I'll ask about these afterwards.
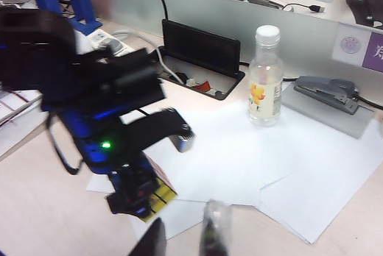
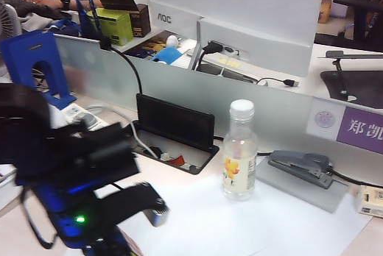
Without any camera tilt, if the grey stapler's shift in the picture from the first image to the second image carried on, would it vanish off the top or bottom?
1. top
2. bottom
2
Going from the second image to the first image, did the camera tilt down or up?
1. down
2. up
1
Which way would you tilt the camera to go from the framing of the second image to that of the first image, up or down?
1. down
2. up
1
